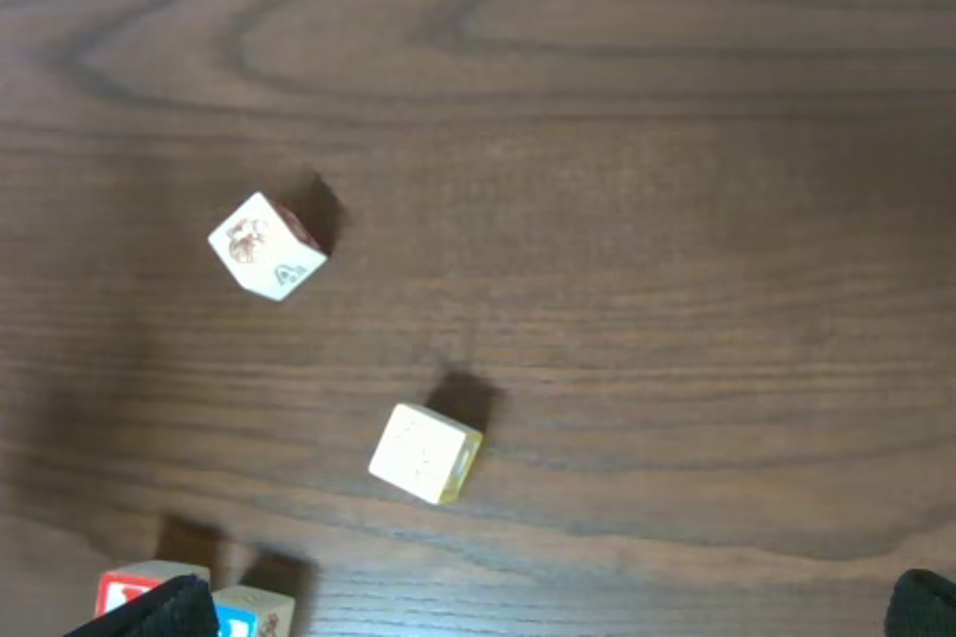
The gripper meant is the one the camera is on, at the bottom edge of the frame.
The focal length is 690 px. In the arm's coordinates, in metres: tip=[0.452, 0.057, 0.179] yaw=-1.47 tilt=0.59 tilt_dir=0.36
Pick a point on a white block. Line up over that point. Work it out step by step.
White block: at (266, 249)
Spot straight below the gripper: (621, 525)
Offset right in the picture ≈ -0.143 m
Offset up in the picture ≈ 0.111 m
Picture right, in the arm's axes = (cos(yaw), sin(yaw)) = (cos(-1.47), sin(-1.47)) = (0.101, -0.995)
Picture up, in the arm's axes = (-sin(yaw), cos(yaw)) = (0.995, 0.101)
Move = offset right × picture right + offset up × picture up = -0.143 × (0.101, -0.995) + 0.111 × (0.995, 0.101) = (0.096, 0.153) m
New position = tip + move = (0.452, 0.057) + (0.096, 0.153) = (0.548, 0.210) m
Distance to move = √(0.096² + 0.153²) = 0.181 m
Already lined up (within 0.02 m)? 0.181 ≥ 0.02, so no
